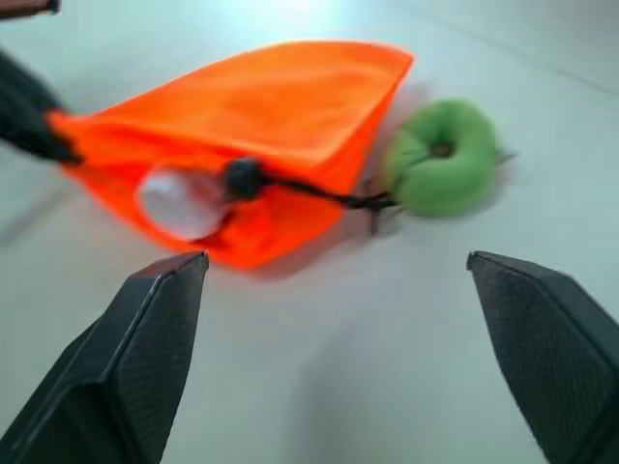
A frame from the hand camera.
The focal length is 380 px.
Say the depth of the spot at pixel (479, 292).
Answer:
It's about 9.7cm away.
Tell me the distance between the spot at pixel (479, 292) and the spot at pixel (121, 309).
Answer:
Best guess: 8.3cm.
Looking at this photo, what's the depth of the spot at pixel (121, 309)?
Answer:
About 6.6cm.
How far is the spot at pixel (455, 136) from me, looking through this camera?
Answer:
The depth is 19.3cm.
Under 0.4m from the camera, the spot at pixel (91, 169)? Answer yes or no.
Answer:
yes
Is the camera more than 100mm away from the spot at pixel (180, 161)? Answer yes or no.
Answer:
yes
